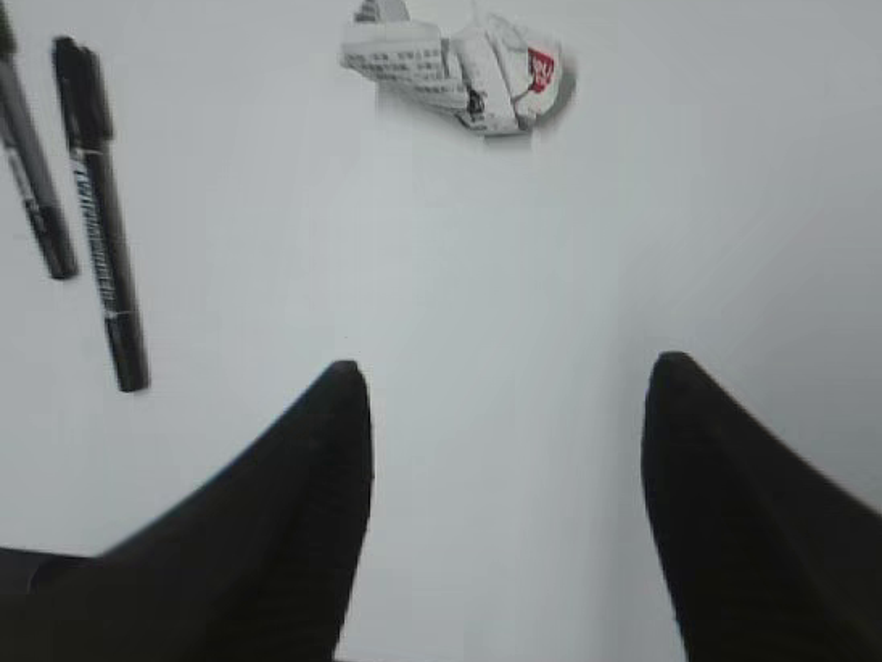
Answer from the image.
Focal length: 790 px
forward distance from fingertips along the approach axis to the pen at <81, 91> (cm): 20
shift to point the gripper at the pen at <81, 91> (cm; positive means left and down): [15, -1]
